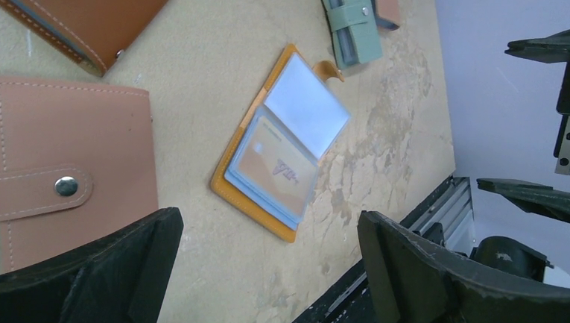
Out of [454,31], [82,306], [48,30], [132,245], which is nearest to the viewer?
[82,306]

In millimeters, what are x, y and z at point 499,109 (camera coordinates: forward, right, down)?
(608, 410, -99)

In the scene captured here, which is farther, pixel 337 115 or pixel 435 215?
pixel 435 215

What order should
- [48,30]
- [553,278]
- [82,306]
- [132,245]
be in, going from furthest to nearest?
[553,278] > [48,30] > [132,245] > [82,306]

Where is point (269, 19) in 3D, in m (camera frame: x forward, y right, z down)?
(0.294, -0.014, -0.130)

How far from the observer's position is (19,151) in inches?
5.83

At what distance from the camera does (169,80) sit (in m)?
0.224

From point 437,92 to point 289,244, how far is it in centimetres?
44.6

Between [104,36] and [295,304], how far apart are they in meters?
0.270

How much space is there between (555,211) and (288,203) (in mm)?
198

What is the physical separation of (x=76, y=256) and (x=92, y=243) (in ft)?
0.035

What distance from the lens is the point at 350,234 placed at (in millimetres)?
378

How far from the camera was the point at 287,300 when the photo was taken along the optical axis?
30.2cm

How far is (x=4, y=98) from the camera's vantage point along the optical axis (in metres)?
0.146

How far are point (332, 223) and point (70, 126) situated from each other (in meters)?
0.266

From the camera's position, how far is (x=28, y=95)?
0.495 feet

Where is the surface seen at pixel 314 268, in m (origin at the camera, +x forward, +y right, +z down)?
(0.331, 0.030, 0.110)

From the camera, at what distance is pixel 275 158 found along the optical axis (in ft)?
0.919

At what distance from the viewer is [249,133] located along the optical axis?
0.261m

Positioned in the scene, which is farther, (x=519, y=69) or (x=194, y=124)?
(x=519, y=69)

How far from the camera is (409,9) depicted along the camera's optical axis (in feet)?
1.682

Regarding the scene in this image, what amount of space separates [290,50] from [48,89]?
20.1cm

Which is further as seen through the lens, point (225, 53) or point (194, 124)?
point (225, 53)
